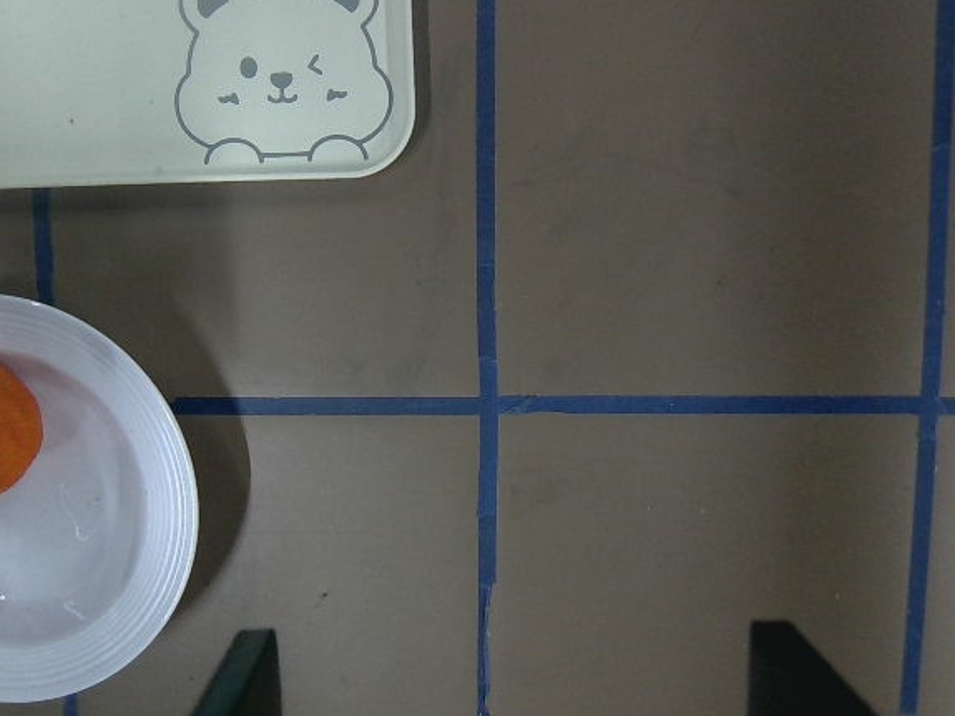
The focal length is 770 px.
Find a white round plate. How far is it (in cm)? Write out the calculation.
Position in the image: (47, 580)
Opposite edges: (57, 311), (57, 696)
Apparent span = 696 - 311 = 385 px
Physical span ~ 21.1 cm
Depth = focal length * physical span / apparent span = 770 * 21.1 / 385 = 42.2 cm
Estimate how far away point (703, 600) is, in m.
0.424
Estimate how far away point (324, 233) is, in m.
0.411
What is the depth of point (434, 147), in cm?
40.4
